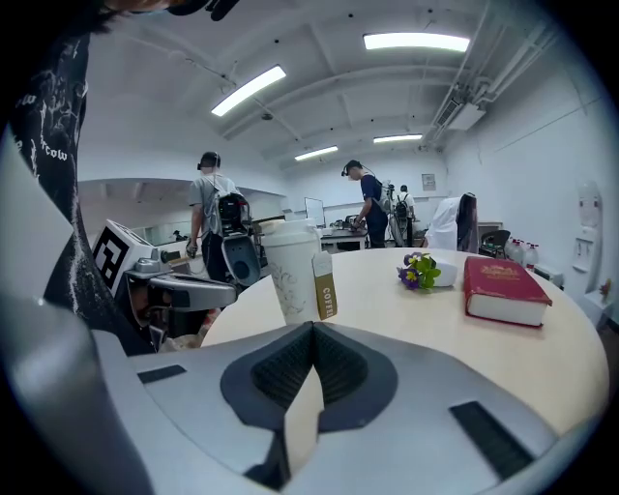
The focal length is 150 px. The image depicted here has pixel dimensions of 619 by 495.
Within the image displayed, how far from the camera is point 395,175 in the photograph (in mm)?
4094

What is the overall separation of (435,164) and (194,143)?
21.860ft

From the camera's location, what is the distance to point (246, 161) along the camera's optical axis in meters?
3.58

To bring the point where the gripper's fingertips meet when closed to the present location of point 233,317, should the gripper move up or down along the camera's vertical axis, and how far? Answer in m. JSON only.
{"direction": "down", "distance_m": 0.109}

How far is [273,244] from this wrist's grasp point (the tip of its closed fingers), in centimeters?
10.2

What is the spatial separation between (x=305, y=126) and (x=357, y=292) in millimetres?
4283

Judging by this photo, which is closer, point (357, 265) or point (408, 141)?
point (357, 265)

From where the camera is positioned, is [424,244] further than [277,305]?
Yes

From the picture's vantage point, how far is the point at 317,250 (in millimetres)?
184

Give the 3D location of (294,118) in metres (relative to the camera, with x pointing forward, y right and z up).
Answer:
(2.752, -0.440, 3.105)

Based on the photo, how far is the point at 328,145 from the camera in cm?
398.1

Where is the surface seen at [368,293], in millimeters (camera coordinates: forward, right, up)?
(355, 141, -112)

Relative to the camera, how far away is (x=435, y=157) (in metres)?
3.43

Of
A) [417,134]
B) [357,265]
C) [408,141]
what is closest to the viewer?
[357,265]

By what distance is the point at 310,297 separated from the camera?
194 millimetres

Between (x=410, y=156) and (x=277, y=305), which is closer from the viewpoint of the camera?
(x=277, y=305)

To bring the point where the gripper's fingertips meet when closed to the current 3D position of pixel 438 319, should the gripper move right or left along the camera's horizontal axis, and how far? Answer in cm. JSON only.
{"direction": "right", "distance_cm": 23.9}

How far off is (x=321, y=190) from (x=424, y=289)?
206.66 inches

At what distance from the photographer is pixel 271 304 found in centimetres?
36.3

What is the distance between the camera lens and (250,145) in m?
3.52

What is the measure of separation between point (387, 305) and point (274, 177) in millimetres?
5324

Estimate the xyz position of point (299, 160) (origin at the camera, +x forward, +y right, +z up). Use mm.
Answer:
(4769, -495, 3197)

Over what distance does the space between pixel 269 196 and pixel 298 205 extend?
1142mm

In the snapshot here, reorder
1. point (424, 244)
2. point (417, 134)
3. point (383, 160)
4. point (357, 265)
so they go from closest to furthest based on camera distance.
point (357, 265) < point (424, 244) < point (417, 134) < point (383, 160)

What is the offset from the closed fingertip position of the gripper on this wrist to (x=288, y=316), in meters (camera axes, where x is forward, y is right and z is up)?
(0.100, -0.030, -0.047)

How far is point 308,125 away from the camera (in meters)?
3.08

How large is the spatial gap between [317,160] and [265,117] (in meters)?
3.18
